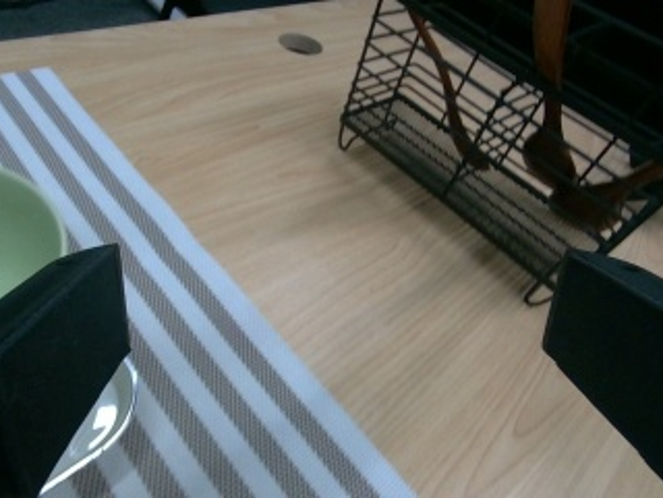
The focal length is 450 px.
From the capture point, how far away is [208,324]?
23.9cm

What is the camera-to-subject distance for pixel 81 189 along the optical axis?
27.7 cm

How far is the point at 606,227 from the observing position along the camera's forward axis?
0.33m

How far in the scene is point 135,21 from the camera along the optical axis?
5.372ft

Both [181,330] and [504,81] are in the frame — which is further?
[504,81]

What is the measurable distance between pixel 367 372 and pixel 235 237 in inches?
4.59

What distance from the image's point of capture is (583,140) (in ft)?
1.67

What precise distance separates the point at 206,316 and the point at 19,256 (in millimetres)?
95

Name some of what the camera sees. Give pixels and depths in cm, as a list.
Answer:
- small white plate [98,426]: 18.9 cm

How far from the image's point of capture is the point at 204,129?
35.0 centimetres

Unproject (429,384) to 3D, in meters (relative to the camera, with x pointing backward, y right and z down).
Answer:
(-0.254, 0.054, 0.075)

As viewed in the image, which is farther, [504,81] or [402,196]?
[504,81]

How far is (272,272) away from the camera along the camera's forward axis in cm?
27.5

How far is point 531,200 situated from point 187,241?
0.967 ft

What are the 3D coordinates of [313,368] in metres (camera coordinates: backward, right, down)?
(-0.240, -0.010, 0.064)

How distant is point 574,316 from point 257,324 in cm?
18.3

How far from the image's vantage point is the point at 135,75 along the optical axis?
1.227 ft
